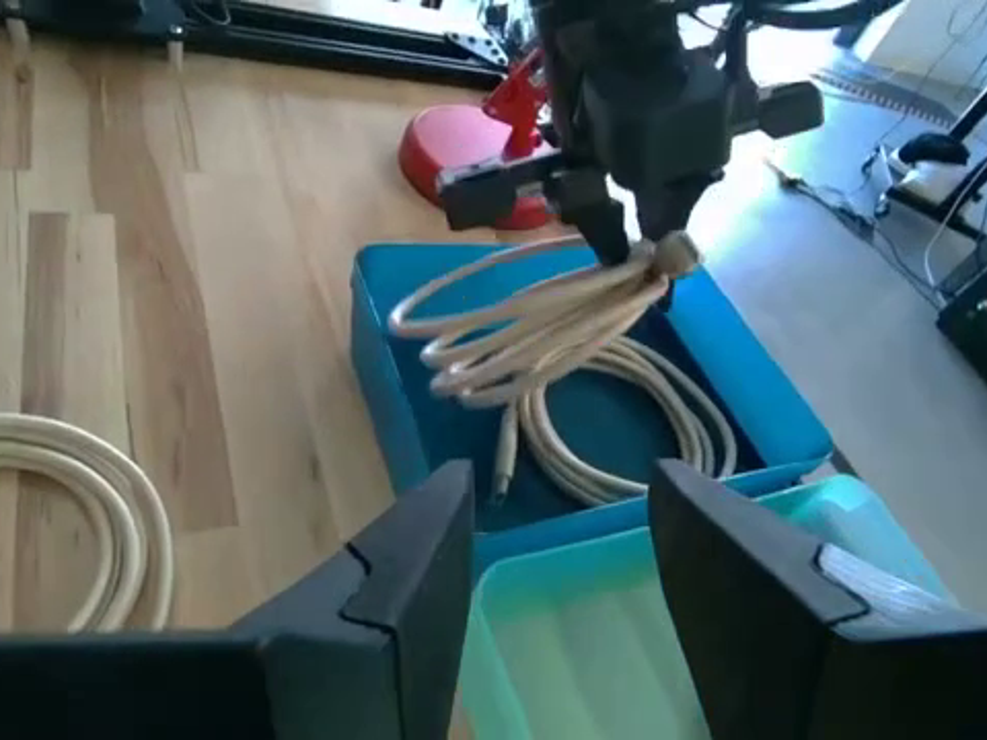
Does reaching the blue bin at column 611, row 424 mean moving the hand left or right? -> right
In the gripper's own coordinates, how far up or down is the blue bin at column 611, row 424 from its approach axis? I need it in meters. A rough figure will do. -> 0.13 meters down
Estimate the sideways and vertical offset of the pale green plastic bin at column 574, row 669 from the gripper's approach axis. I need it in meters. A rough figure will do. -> 0.02 meters right and 0.20 meters down
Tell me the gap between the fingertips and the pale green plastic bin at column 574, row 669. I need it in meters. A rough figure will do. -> 0.25 meters
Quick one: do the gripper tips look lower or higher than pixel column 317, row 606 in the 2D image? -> higher
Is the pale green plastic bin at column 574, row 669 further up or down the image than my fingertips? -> down
